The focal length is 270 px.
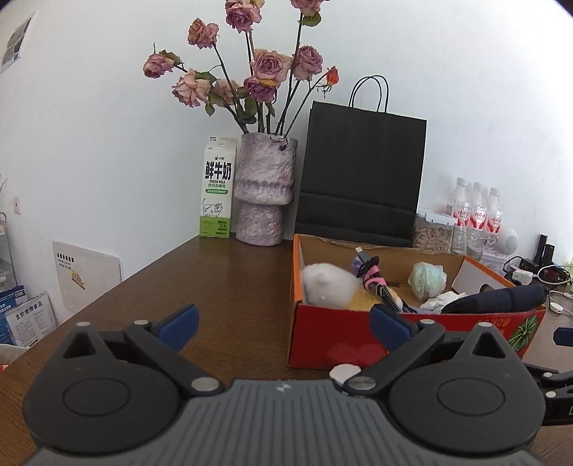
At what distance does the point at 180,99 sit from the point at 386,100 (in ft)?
1.562

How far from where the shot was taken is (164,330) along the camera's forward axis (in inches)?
3.86

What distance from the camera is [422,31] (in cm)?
50.3

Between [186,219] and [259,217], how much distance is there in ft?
0.859

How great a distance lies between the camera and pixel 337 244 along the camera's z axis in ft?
1.401

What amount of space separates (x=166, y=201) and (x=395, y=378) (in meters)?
0.763

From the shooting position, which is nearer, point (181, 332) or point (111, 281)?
point (181, 332)

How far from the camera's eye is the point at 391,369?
6.5cm

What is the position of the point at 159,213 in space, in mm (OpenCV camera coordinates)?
(-366, -77, 725)

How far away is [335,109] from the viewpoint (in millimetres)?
513

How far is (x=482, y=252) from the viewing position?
1.570 feet

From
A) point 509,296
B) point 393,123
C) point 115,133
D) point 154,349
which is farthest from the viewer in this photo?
point 115,133

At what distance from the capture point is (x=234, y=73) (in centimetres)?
60.4

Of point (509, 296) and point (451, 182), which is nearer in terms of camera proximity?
point (509, 296)

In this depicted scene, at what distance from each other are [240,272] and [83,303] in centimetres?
89.7

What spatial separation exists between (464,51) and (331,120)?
0.518 metres

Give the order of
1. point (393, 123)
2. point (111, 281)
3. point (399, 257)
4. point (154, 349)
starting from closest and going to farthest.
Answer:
point (154, 349) → point (399, 257) → point (393, 123) → point (111, 281)

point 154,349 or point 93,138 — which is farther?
point 93,138

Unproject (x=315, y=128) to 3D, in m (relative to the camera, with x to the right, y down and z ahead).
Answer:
(0.064, -0.232, 0.523)

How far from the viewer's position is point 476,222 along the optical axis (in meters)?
0.567

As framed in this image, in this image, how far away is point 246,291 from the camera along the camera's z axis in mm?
377

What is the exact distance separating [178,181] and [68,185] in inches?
20.68

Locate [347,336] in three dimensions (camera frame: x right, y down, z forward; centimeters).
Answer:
(5.3, 8.1, 21.2)
